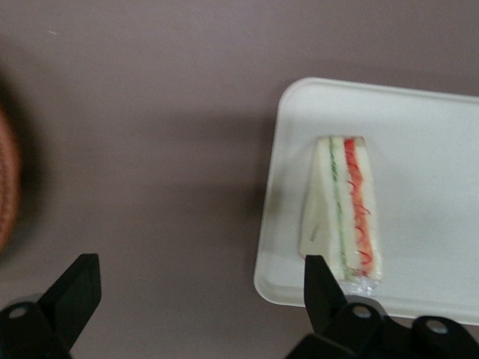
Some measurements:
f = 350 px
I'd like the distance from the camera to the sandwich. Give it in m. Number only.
0.327
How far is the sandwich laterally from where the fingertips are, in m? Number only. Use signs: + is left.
-0.121
